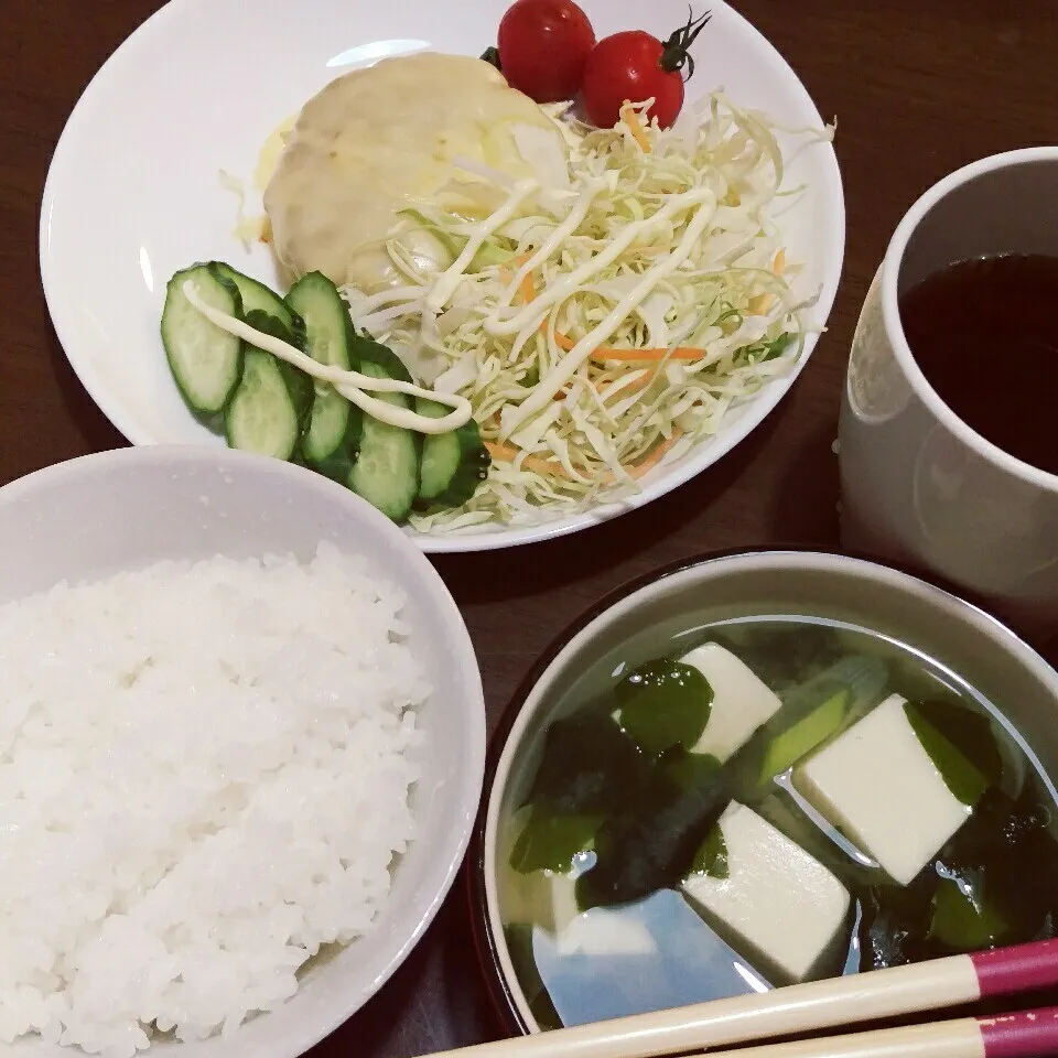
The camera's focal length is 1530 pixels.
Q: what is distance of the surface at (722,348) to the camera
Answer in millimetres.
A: 331 millimetres.
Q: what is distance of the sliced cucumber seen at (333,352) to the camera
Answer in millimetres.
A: 320 millimetres.
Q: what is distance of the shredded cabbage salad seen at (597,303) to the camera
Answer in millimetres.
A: 342 millimetres.
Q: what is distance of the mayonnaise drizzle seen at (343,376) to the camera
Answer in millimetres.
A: 313 millimetres.
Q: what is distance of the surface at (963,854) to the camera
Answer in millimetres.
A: 257 millimetres.
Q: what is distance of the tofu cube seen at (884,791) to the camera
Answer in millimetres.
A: 258 millimetres.
